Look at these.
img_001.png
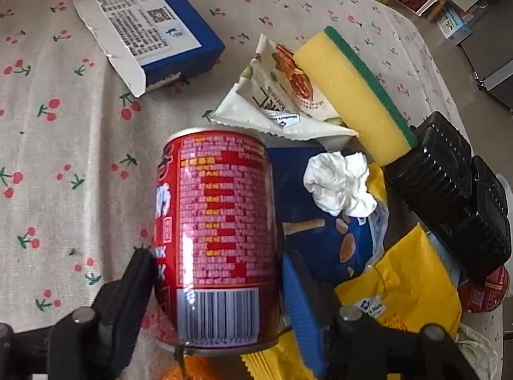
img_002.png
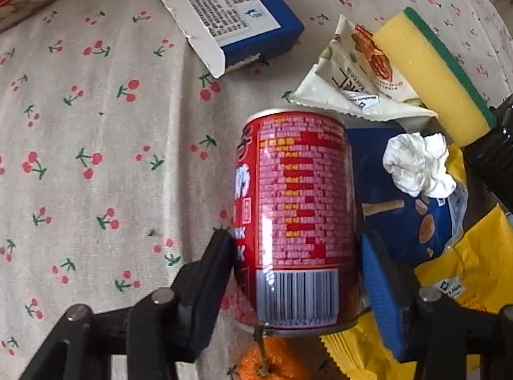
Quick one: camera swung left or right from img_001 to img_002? left
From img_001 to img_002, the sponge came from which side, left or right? left
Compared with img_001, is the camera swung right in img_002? no
